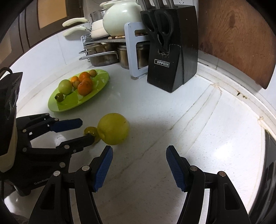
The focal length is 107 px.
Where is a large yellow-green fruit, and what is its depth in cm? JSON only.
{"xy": [113, 128], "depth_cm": 14.3}
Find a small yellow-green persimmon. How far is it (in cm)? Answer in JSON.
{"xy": [90, 130], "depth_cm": 16.1}
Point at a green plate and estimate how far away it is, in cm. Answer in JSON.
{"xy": [102, 78], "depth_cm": 30.0}
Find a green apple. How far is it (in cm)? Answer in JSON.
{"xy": [65, 86], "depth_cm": 25.4}
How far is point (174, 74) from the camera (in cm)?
21.3
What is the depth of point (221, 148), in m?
0.148
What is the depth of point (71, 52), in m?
0.401
